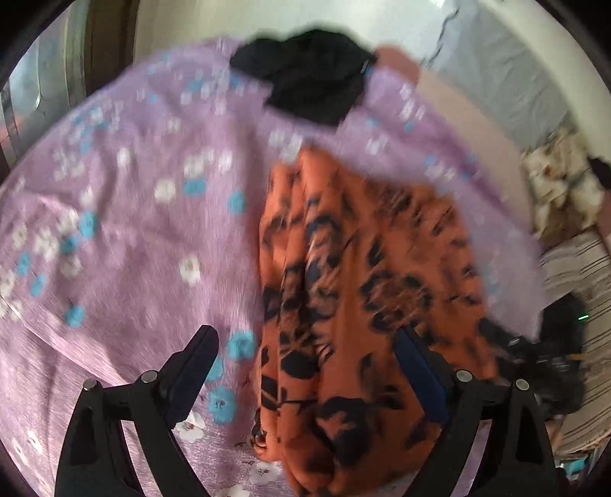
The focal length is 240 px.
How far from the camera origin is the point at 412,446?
0.285 feet

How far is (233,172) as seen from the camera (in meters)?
0.205

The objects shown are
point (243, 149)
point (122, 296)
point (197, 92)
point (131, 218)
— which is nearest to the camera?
point (122, 296)

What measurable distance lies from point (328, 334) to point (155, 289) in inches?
4.74

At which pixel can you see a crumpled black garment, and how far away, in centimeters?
[309,80], 30.4 centimeters

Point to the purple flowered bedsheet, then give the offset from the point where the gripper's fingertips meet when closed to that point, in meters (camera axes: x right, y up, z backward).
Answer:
(134, 229), offset (-0.140, 0.062, -0.024)

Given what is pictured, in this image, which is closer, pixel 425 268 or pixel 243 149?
pixel 425 268

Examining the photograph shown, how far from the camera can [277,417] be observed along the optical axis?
0.095 m

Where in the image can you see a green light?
(584, 317)

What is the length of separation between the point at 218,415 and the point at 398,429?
0.102 meters

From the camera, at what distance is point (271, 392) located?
0.104m

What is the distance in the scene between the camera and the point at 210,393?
119mm

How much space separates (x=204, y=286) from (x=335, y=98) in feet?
1.285

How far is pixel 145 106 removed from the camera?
0.233 meters

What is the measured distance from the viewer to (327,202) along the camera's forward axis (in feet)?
0.503

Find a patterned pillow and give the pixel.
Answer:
(561,187)

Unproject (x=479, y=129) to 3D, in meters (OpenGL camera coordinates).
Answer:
(0.444, 0.338, -0.396)

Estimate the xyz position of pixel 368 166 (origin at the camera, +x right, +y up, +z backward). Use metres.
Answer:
(0.092, 0.137, -0.308)

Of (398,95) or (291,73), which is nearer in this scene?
(291,73)

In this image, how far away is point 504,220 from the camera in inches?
18.11

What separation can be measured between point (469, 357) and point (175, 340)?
0.764 feet
